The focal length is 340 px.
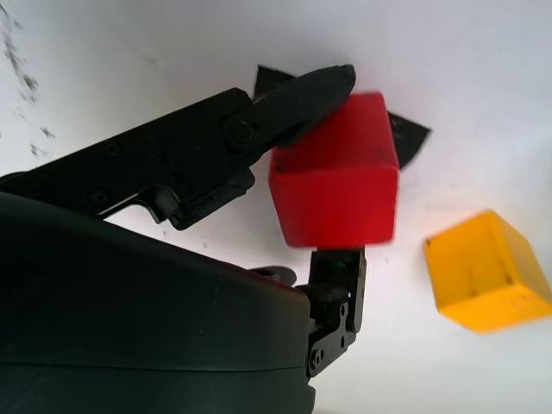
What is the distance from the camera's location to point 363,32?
12.8 cm

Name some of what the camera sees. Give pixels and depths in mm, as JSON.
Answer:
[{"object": "black strip", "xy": [405, 129], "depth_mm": 160}, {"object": "red block", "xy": [335, 183], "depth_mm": 117}, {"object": "yellow block", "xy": [487, 272], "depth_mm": 177}, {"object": "white table", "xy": [483, 70], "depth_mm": 136}]

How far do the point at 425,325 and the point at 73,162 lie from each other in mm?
335

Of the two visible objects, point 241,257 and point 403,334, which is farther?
point 403,334

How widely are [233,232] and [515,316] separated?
17.4cm

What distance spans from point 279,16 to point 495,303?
0.175 m

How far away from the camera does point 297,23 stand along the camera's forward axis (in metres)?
0.128

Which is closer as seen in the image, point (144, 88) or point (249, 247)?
point (144, 88)

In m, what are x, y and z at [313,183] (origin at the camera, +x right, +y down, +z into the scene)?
(0.010, -0.009, 0.118)

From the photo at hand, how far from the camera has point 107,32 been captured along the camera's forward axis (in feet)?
0.444

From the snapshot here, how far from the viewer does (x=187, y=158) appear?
0.265 ft

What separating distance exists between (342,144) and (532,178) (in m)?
0.123

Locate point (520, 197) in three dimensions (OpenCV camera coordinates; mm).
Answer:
(133, -6, 188)

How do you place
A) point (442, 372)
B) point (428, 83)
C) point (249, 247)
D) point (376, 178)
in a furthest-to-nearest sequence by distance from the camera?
1. point (442, 372)
2. point (249, 247)
3. point (428, 83)
4. point (376, 178)

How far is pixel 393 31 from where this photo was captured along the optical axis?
0.127m

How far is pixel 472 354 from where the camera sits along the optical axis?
37.3 centimetres

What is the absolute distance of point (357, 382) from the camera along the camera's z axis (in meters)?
0.489

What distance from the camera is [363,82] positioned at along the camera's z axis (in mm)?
143
